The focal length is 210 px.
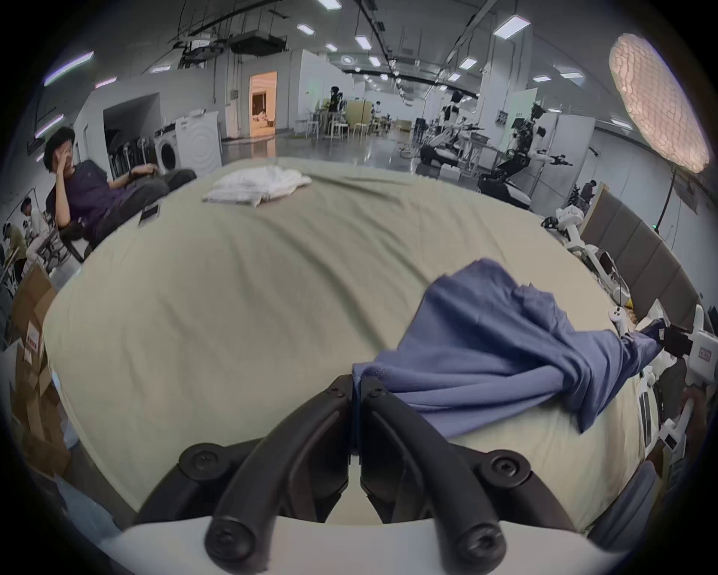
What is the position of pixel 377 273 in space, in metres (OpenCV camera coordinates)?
(0.027, -0.021, 0.314)

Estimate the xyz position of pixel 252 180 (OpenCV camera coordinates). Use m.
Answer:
(-0.292, -0.296, 0.485)

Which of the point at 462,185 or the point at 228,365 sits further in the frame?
the point at 462,185

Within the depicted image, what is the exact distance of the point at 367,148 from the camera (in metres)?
3.793

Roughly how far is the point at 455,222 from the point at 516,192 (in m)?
2.375

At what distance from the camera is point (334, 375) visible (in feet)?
0.657

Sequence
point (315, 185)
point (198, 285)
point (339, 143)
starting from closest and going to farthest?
point (198, 285) → point (315, 185) → point (339, 143)

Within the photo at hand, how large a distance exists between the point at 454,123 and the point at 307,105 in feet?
15.156

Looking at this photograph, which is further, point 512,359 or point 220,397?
point 512,359

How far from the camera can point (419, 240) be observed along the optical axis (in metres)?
0.395

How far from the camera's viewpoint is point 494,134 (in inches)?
139.60

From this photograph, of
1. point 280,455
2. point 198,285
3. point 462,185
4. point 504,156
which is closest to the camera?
point 280,455

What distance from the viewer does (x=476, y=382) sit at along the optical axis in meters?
0.186

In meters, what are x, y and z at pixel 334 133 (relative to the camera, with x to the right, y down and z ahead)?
(-0.626, -3.837, 4.317)

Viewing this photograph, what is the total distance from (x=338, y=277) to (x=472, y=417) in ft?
0.787

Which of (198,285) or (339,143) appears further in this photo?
(339,143)

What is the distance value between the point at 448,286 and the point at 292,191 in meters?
0.459

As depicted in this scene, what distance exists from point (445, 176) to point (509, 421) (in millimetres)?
3472

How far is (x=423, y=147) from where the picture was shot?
10.179 ft

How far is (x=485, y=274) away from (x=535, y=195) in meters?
3.472

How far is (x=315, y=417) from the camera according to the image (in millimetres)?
70

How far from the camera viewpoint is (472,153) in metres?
3.078

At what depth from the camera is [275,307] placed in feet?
0.819
